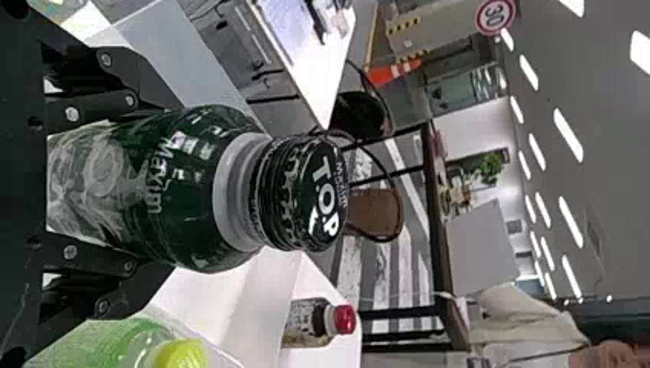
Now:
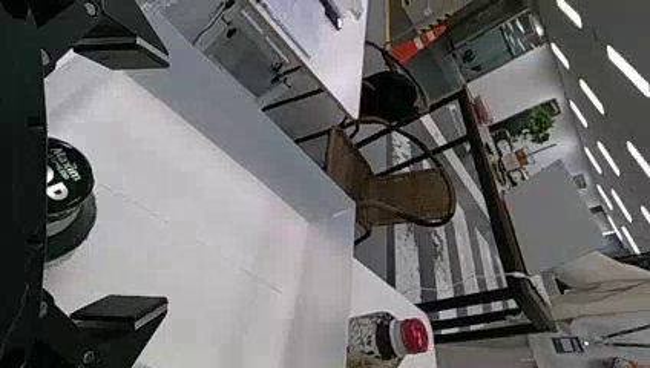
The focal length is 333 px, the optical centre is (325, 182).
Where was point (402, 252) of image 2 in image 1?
[347, 265]
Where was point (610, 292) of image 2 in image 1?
[521, 322]
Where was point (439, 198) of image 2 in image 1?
[389, 217]
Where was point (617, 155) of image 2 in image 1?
[550, 208]
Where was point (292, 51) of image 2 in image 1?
[276, 54]
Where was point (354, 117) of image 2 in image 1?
[324, 127]
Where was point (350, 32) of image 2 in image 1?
[333, 48]
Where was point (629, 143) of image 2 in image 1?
[561, 198]
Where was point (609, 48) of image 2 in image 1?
[556, 111]
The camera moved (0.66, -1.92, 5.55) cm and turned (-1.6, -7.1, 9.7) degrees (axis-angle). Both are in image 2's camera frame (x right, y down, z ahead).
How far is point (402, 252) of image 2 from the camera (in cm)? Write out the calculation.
Same point in image 1: (347, 265)
Lens distortion: small
Without the rotation = (347, 265) rotated by (1.6, 7.1, -9.7) degrees = (402, 248)
Shift in y = 248 − 252 = -4 px, too small to triangulate
Depth ≈ 264.0 cm
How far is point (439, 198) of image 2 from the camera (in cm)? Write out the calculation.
Same point in image 1: (389, 217)
Lens distortion: small
Without the rotation = (389, 217) rotated by (1.6, 7.1, -9.7) degrees = (437, 193)
Shift in y = 193 − 198 = -5 px, too small to triangulate
Depth ≈ 152.1 cm
